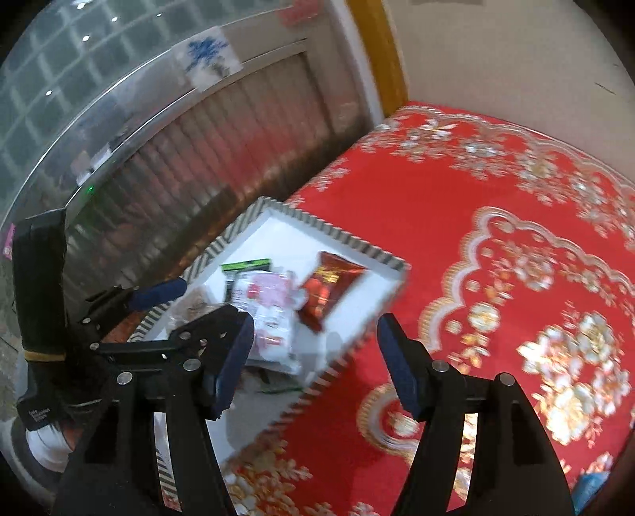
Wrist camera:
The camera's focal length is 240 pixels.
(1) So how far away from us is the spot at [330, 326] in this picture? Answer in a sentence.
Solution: In this image, the depth of the spot at [330, 326] is roughly 0.219 metres.
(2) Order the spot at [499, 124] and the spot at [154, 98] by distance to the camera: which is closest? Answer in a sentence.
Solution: Looking at the spot at [499, 124] and the spot at [154, 98], the camera sits closer to the spot at [154, 98].
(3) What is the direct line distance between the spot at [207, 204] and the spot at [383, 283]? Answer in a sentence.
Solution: As the crow flies, the spot at [207, 204] to the spot at [383, 283] is 0.273 metres.
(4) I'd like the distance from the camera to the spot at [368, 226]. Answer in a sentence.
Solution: The distance from the camera to the spot at [368, 226] is 0.279 metres.
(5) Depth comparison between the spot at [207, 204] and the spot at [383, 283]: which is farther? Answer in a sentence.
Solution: Comparing how far the spot at [207, 204] and the spot at [383, 283] are from the camera, the farther is the spot at [207, 204].
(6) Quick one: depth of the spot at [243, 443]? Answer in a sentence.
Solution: The range from the camera to the spot at [243, 443] is 0.175 metres.
